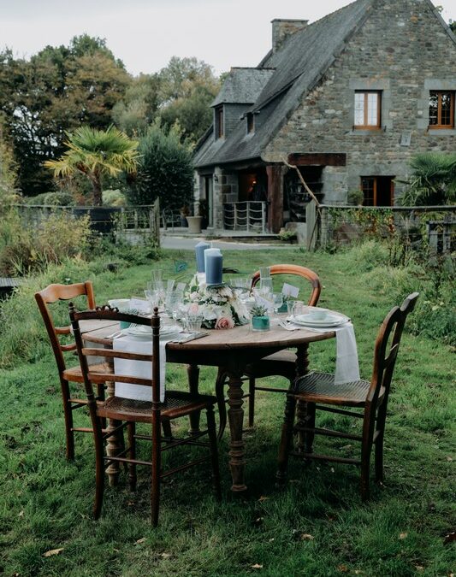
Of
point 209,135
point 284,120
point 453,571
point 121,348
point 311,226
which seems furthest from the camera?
point 209,135

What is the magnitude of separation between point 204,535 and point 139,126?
3737cm

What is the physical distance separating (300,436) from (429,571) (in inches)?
62.4

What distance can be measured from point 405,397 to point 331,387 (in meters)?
1.83

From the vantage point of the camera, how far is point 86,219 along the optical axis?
544 inches

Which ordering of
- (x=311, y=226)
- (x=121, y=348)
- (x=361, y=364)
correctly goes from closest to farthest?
(x=121, y=348)
(x=361, y=364)
(x=311, y=226)

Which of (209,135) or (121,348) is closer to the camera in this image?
(121,348)

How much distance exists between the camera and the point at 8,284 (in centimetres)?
1091

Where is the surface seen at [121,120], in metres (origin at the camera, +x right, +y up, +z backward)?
(-6.01, 9.55, -39.12)

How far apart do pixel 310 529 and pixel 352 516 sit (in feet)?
0.85

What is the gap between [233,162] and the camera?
23844mm

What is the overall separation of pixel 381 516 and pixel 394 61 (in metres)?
19.1

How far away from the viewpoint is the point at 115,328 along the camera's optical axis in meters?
4.49

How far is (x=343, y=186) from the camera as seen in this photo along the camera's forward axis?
20.9 m

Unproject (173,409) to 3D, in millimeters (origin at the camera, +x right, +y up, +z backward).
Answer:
(-322, -708, -4055)

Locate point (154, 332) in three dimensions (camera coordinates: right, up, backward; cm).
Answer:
(-40, -24, -374)

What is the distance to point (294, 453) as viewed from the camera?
4336 mm

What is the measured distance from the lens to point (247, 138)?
78.0ft

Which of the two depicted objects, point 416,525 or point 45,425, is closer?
point 416,525

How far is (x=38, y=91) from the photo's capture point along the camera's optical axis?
37469mm

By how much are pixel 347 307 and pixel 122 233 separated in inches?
281

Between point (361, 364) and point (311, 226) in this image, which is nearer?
point (361, 364)

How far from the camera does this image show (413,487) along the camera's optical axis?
4277 millimetres
